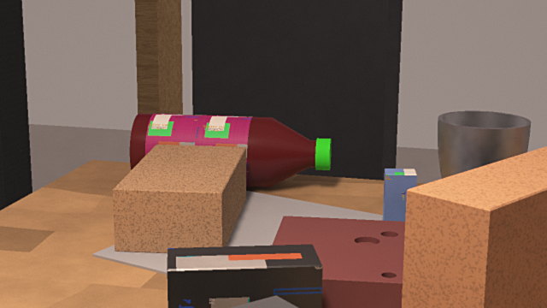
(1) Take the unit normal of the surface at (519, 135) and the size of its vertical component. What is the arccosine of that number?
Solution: Roughly 89°
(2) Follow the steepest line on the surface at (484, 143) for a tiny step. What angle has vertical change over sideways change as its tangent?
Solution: Roughly 88°
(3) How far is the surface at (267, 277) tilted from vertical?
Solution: Roughly 0°
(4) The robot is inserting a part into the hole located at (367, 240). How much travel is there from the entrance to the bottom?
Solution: Roughly 0.4cm
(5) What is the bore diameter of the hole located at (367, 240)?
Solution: Roughly 1.8cm
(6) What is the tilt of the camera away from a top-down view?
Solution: Roughly 76°
